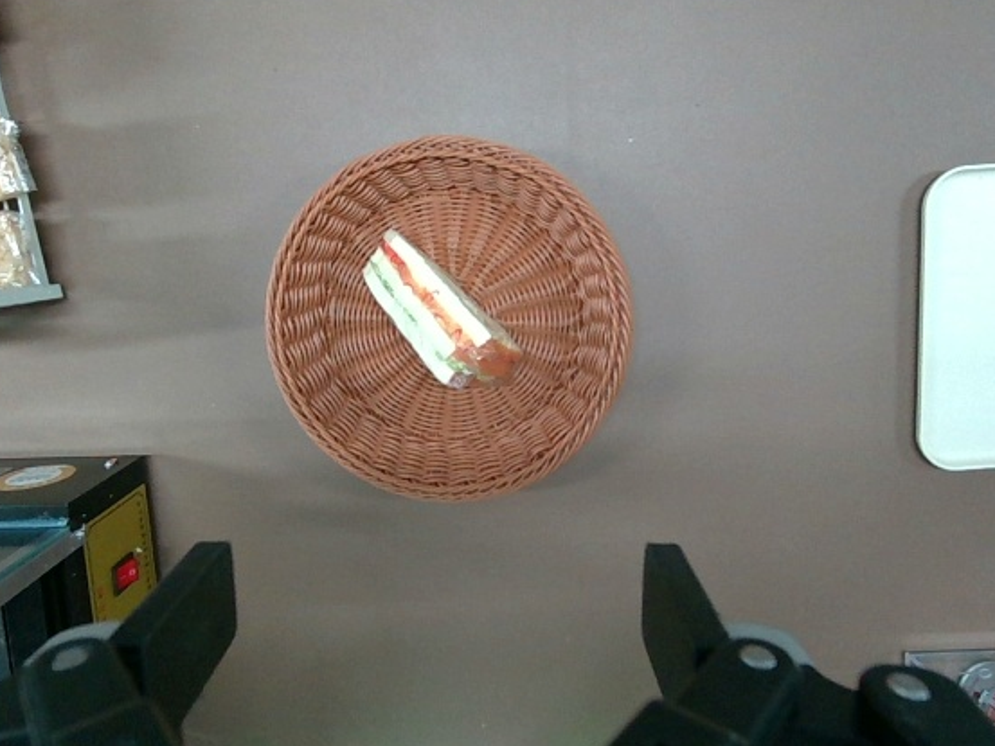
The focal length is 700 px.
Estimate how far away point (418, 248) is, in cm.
56.9
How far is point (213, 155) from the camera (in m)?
0.59
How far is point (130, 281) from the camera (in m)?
0.61
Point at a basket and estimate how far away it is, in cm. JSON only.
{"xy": [504, 223], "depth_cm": 58.5}
